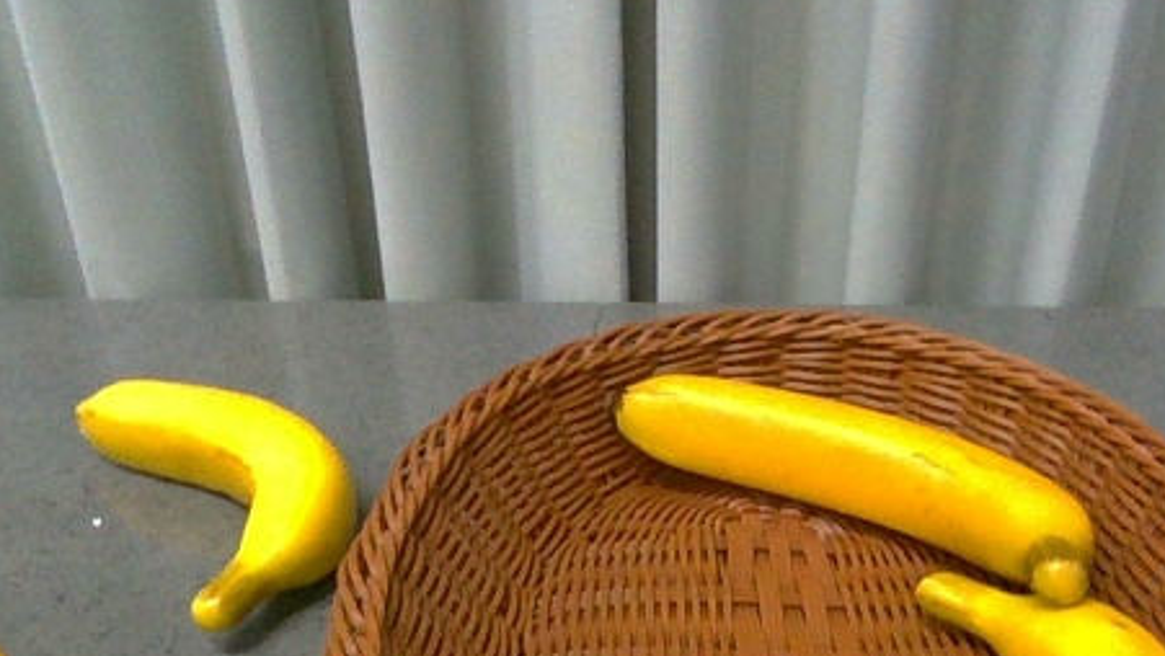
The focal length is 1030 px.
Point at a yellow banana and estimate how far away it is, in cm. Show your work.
Location: (900, 473)
Edges: (632, 385), (1092, 550)
Size in pixels = √((1092 − 632)² + (550 − 385)²) = 489 px
Real size ≈ 18.0 cm
Distance from the camera = focal length × real size ÷ size in pixels = 1030 × 18.0 ÷ 489 = 37.9 cm
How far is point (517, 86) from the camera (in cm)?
61.8
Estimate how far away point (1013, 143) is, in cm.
63.6
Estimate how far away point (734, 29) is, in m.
0.590
